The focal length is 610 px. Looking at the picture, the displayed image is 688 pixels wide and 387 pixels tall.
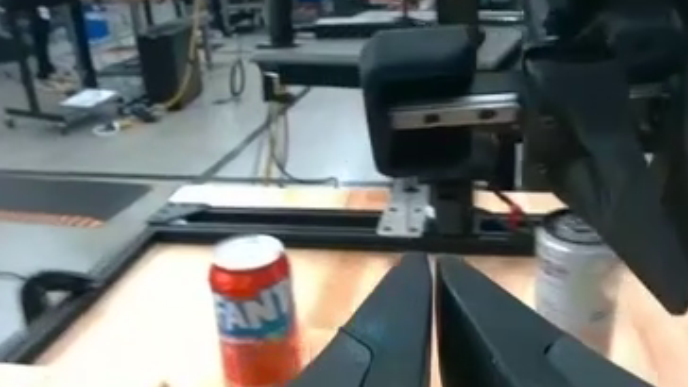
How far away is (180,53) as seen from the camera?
458.6 cm

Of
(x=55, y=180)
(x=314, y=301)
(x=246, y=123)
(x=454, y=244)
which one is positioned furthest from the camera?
(x=246, y=123)

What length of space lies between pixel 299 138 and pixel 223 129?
0.611 meters

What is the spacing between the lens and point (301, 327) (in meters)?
0.590

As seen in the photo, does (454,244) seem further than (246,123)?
No

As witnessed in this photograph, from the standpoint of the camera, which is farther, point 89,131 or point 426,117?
point 89,131

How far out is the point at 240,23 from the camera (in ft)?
19.827

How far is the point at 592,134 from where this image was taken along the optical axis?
0.186 meters

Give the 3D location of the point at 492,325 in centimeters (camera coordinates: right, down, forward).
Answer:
(1.9, 1.6, 7.6)

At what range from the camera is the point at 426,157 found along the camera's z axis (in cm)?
23.7

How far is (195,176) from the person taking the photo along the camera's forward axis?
3.289 m

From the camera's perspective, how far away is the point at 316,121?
4.003 m

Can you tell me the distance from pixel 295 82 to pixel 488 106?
0.972 metres

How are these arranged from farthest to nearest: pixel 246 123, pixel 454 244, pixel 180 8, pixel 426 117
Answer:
pixel 180 8 → pixel 246 123 → pixel 454 244 → pixel 426 117

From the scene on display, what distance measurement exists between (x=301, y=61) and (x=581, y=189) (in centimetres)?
95.2

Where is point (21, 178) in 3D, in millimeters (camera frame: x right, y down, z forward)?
(-1733, -84, 3375)

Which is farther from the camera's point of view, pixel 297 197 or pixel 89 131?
pixel 89 131

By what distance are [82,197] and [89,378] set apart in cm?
307.9

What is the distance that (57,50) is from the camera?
4898 millimetres

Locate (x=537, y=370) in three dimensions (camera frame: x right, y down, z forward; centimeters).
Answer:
(2.1, 1.9, 6.4)

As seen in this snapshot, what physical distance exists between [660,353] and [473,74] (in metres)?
0.415

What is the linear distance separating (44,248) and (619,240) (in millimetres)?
2789

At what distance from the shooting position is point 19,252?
2601 millimetres
